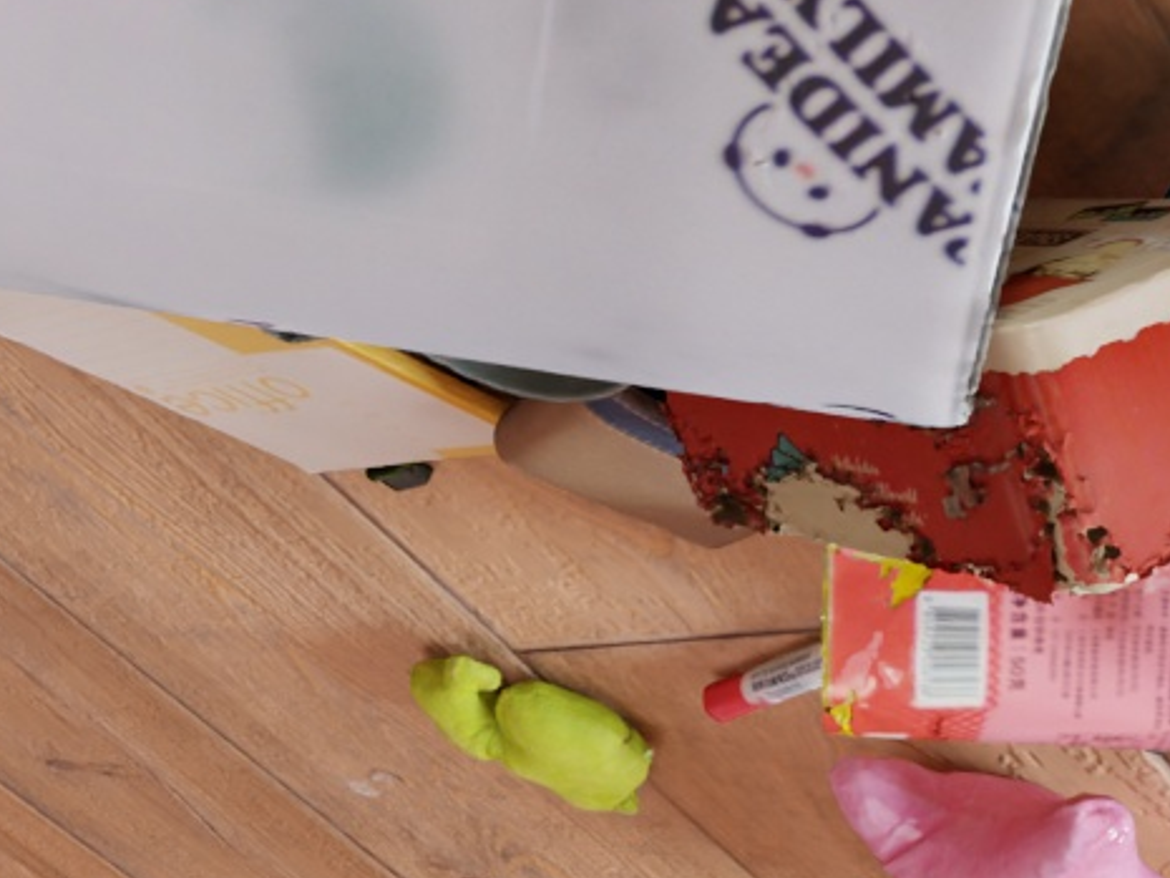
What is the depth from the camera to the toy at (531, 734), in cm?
93.3
